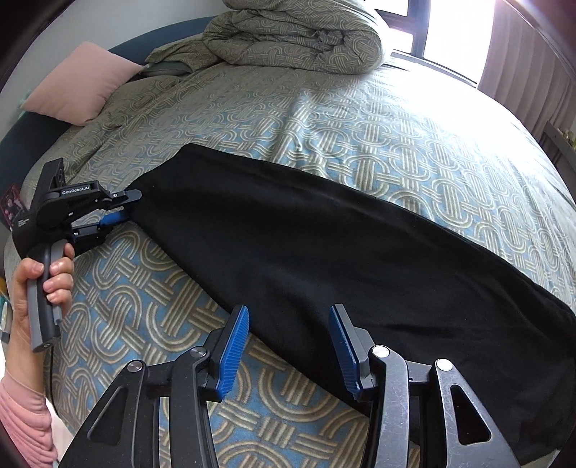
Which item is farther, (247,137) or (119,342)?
(247,137)

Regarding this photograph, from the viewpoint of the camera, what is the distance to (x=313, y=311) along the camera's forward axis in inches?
6.58

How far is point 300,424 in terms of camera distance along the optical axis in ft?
0.45

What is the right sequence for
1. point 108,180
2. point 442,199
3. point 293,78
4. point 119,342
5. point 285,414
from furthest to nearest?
point 293,78 > point 108,180 > point 442,199 > point 119,342 > point 285,414

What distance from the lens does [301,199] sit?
0.23m

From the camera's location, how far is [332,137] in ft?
1.01

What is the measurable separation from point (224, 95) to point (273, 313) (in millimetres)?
512

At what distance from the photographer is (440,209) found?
0.23m

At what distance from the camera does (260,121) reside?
0.34 metres

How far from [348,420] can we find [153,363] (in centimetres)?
17.4

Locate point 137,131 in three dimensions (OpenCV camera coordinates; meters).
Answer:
(-0.367, -0.293, 0.385)

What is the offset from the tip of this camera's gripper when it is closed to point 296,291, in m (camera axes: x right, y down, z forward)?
(0.004, -0.005, 0.051)

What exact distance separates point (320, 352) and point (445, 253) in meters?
0.15

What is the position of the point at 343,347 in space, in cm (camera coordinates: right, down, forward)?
(2.4, 4.1, 8.9)

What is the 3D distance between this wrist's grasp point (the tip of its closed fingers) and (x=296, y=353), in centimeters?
4.3

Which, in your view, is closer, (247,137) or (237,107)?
(247,137)

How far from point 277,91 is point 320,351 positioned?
1.680 ft

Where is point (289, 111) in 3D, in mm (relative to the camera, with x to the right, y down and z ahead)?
(1, -259, 350)

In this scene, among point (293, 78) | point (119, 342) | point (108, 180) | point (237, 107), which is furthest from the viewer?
point (293, 78)

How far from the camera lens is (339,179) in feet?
0.86

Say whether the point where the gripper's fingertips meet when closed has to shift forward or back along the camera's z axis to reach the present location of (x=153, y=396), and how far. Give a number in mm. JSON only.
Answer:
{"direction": "back", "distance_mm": 67}

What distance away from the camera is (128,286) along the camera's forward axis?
195mm

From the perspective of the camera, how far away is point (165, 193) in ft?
0.81

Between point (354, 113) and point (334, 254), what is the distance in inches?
12.71

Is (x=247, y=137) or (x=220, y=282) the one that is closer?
(x=220, y=282)

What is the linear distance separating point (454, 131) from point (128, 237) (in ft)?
2.04

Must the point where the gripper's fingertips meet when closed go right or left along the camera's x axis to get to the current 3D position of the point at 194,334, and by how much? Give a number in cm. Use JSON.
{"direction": "left", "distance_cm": 8.3}
